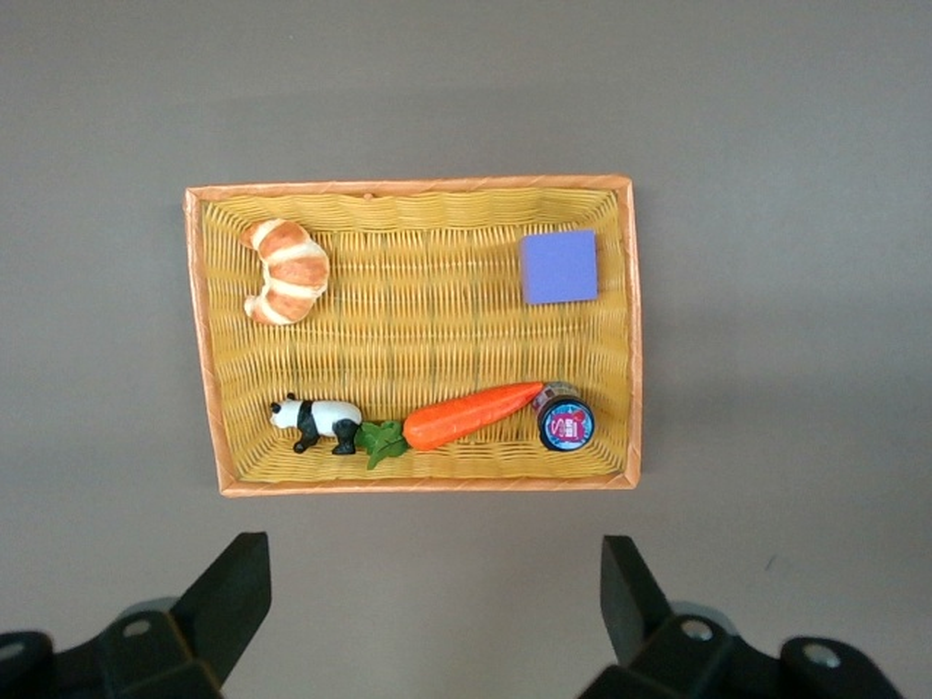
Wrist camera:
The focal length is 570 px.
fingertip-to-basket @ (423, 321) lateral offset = 38 mm left
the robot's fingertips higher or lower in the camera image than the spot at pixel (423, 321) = lower
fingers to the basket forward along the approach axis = 406 mm
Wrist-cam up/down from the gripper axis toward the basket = up
